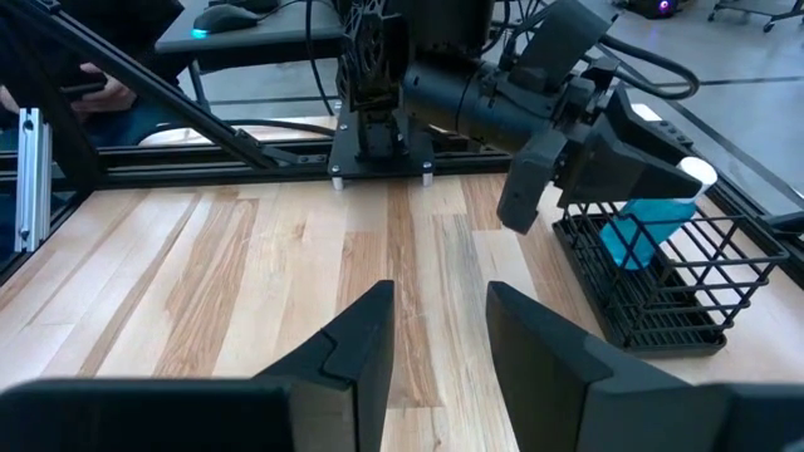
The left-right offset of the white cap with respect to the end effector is 17.3 centimeters to the right.
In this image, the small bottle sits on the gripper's right.
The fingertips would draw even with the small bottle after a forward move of 17.7 centimeters.
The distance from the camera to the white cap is 25.6 centimeters.
